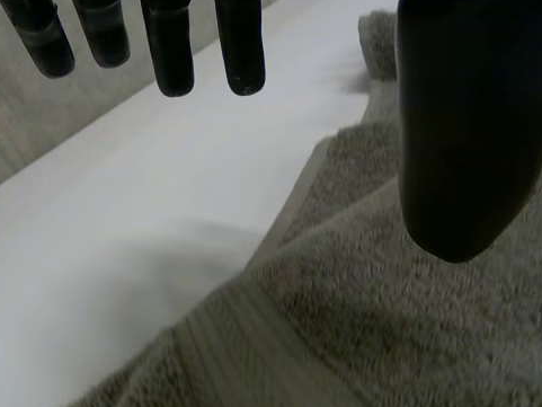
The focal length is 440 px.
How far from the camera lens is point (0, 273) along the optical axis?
13.29 inches

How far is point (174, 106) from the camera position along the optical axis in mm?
528

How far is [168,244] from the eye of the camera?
30.9 centimetres

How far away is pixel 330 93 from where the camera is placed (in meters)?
0.435

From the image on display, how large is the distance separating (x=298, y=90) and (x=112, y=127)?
0.238m

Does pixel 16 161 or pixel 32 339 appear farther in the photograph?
pixel 16 161

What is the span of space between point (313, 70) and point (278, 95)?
0.202ft

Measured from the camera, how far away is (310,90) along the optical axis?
1.481ft

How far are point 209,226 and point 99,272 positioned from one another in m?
0.083

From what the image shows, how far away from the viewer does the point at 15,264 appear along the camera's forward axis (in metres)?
0.342

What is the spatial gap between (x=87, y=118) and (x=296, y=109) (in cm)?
31.0

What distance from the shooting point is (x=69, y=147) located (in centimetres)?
52.5

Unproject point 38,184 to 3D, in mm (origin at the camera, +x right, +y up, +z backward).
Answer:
(-250, 21, -459)

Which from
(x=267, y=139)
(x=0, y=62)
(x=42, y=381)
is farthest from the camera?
(x=0, y=62)

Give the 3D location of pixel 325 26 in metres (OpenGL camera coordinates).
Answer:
(0.075, 0.248, -0.617)

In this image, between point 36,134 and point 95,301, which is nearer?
point 95,301

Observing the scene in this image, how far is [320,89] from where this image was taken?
1.460 feet

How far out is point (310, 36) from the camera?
597 mm

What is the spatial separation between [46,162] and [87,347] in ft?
1.078

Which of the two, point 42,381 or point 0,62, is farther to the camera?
point 0,62

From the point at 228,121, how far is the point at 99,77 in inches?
9.91

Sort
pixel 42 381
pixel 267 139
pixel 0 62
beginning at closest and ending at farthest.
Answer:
pixel 42 381 → pixel 267 139 → pixel 0 62

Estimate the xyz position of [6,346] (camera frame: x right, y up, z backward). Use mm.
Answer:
(-166, -90, -268)
